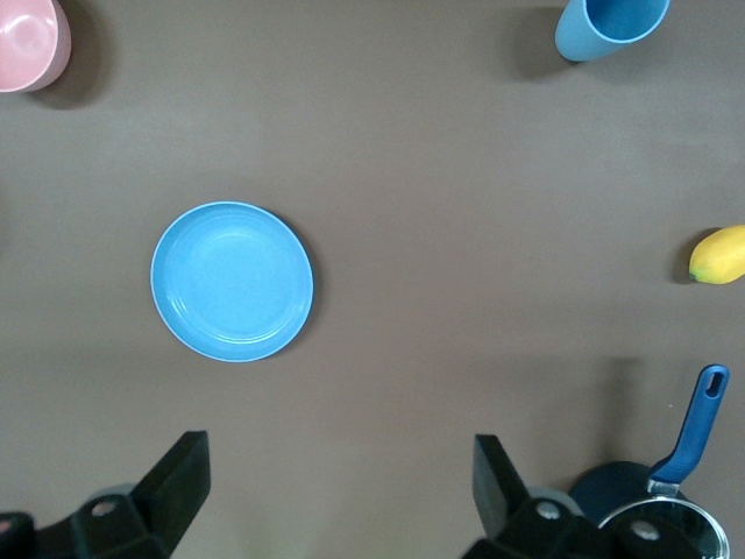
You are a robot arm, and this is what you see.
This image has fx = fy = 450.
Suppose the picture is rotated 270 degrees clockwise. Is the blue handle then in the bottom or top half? top
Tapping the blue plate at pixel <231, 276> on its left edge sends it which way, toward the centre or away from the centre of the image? toward the centre
